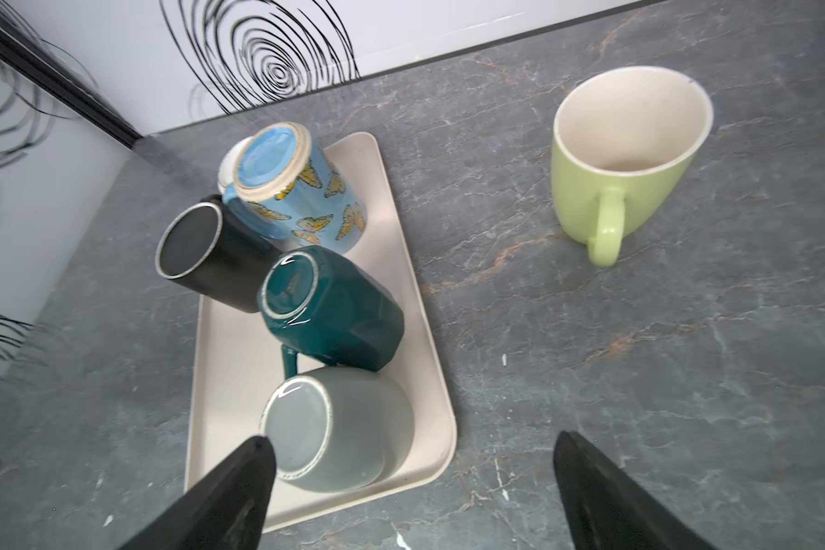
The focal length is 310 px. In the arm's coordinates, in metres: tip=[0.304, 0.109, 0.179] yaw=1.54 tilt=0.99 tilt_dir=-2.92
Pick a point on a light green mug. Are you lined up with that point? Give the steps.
Light green mug: at (625, 157)
Going straight down, the gripper lands at: (487, 445)
Offset right in the picture: about 0.134 m
Offset up in the picture: about 0.184 m
Picture right, in the arm's axes = (cos(yaw), sin(yaw)) = (cos(1.54), sin(1.54)) = (0.031, 1.000)
Picture up, in the arm's axes = (-sin(yaw), cos(yaw)) = (-1.000, 0.031)
Move = offset right * picture right + offset up * picture up = 0.134 * (0.031, 1.000) + 0.184 * (-1.000, 0.031) = (-0.180, 0.140) m
Target = tip + move = (0.304, 0.109) + (-0.180, 0.140) = (0.124, 0.249) m
Distance to move = sqrt((-0.180)^2 + 0.140^2) = 0.228 m
Lined up (within 0.02 m)? 0.228 >= 0.02, so no
